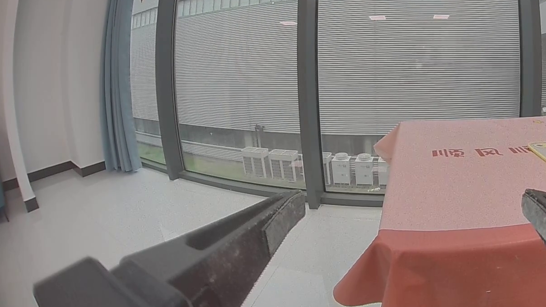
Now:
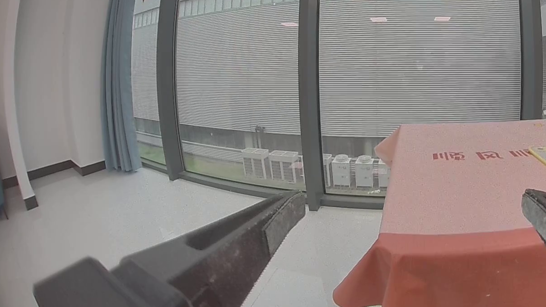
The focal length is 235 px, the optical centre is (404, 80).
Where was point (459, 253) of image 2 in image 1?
[458, 249]
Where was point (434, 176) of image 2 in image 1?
[433, 173]
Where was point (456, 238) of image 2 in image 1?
[455, 234]
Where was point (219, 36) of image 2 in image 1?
[218, 35]
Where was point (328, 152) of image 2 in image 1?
[328, 151]
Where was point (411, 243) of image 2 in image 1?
[411, 239]
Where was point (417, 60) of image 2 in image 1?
[416, 58]
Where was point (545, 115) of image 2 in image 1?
[544, 112]
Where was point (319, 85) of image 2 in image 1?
[319, 84]
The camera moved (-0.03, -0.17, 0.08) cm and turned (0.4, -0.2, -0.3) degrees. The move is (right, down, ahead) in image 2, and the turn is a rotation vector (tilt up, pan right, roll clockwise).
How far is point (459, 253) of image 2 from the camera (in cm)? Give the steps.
Same point in image 1: (458, 249)
Lens distortion: too large to triangulate
Estimated depth ≈ 19.7 cm
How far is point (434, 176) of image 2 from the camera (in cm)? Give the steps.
Same point in image 1: (433, 173)
Lens distortion: small
Corrected for the turn = (433, 173) rotated by (-0.4, 0.2, 0.3) degrees = (433, 175)
Parallax in x = 433 − 434 = -1 px, too small to triangulate
Estimated depth ≈ 37.7 cm
